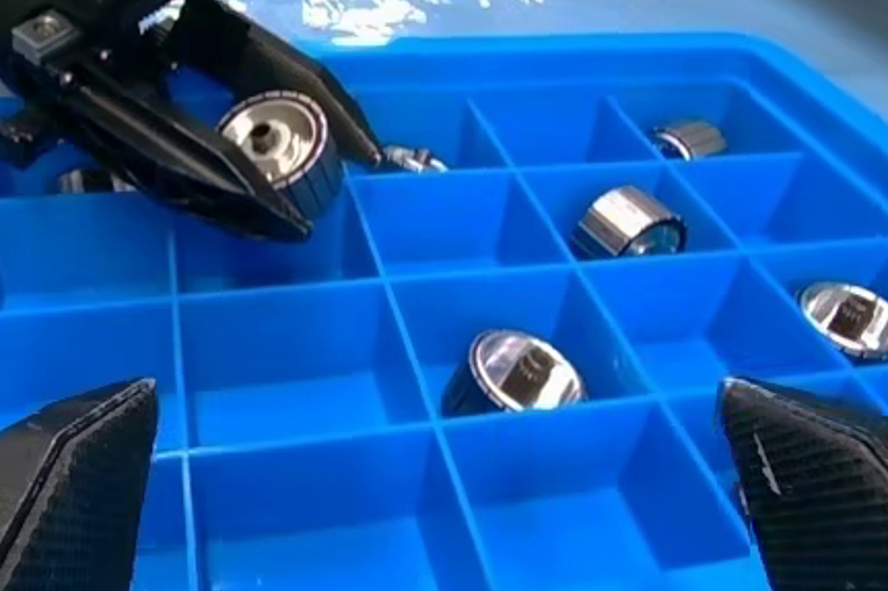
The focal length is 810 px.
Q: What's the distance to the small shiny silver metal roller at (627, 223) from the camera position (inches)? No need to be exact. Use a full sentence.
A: Seen from the camera, the small shiny silver metal roller at (627, 223) lies at a depth of 10 in.
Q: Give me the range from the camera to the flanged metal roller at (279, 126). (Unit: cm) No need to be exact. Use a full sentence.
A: The camera is separated from the flanged metal roller at (279, 126) by 22 cm.
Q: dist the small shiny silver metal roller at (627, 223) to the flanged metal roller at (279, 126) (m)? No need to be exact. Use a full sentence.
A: In the real scene, the small shiny silver metal roller at (627, 223) and the flanged metal roller at (279, 126) are separated by 0.11 m, point to point.
